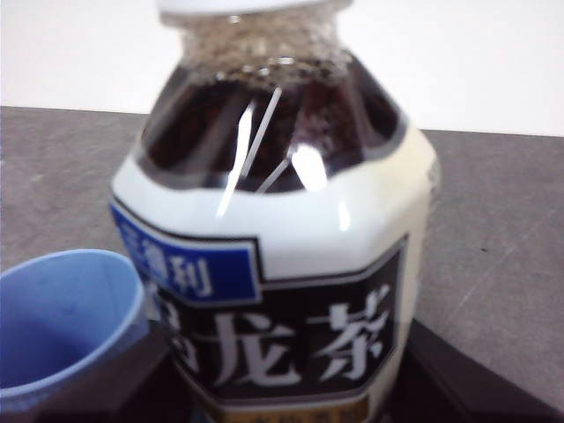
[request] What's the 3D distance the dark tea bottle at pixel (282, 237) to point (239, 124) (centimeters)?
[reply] 1.7cm
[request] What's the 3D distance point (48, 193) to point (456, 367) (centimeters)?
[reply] 49.3cm
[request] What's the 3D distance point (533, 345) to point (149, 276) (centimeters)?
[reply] 31.2cm
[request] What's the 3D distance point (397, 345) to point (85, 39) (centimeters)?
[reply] 67.6cm
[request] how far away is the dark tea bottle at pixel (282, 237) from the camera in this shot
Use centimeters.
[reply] 5.3cm
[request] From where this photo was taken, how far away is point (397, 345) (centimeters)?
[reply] 8.8cm
